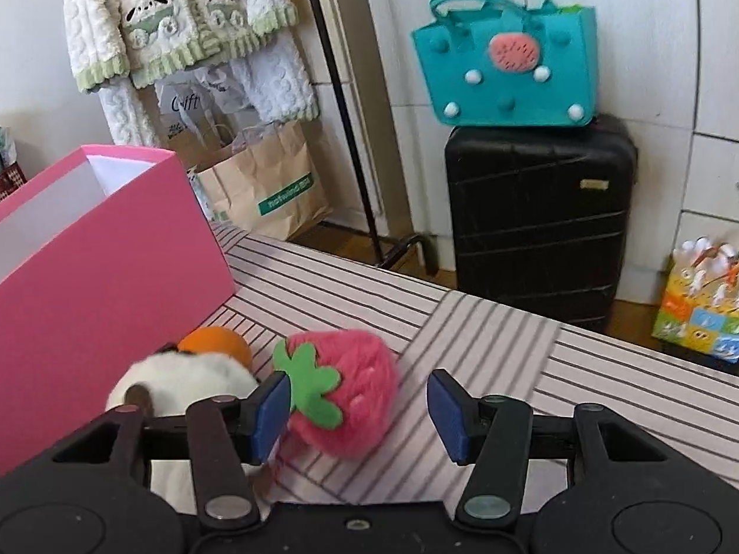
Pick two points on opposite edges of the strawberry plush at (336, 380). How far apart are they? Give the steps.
Physical size ≈ 5.7 cm
Edge pixels: (334, 331), (340, 457)
Apparent size = √((340 − 334)² + (457 − 331)²) = 126 px
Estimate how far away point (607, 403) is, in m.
0.181
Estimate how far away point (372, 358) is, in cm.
19.2
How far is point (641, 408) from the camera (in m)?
0.173
